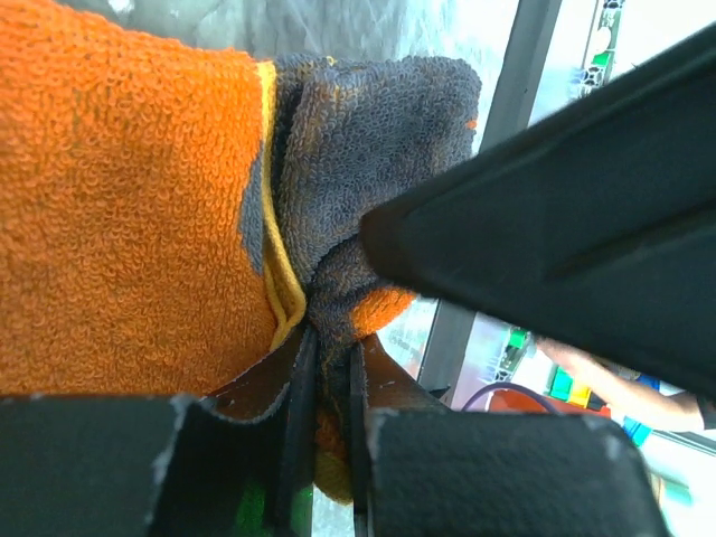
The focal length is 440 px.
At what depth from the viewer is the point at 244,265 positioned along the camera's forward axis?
4.14 inches

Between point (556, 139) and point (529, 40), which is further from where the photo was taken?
point (529, 40)

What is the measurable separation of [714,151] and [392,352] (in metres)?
0.209

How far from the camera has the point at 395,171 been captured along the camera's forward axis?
0.367ft

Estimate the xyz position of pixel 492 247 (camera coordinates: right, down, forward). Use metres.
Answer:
(0.023, -0.004, 0.075)

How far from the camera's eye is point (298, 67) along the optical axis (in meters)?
0.098

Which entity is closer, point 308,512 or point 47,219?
point 47,219

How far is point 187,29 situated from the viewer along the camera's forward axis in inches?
3.44

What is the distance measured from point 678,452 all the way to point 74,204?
3395mm

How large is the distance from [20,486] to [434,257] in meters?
0.063

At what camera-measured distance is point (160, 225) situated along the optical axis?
0.291 ft

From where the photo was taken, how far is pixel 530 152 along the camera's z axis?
0.070 metres

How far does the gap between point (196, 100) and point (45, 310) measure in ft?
0.157

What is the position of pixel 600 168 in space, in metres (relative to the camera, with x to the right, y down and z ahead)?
(0.038, -0.016, 0.068)

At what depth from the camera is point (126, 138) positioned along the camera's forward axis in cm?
7.8

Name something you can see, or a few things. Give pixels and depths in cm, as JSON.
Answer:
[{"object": "grey-and-orange towel", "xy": [123, 213], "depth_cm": 8.4}]

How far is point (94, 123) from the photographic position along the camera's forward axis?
0.075 meters

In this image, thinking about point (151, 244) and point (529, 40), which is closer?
point (151, 244)
